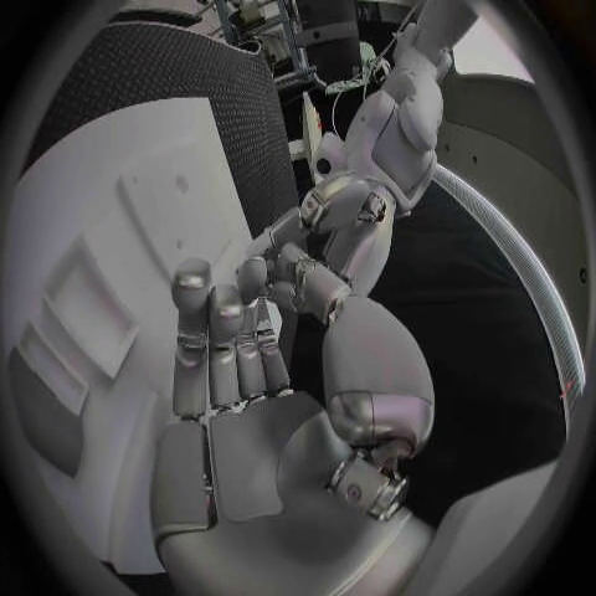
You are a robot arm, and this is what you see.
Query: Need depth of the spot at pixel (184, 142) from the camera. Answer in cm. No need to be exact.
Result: 13 centimetres
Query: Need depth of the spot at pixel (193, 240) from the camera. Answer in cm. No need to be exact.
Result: 15 centimetres
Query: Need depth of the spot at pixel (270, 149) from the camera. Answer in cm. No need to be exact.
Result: 35 centimetres
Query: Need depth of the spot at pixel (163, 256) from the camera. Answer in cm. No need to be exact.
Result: 12 centimetres
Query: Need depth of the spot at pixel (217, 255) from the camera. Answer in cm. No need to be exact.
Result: 19 centimetres
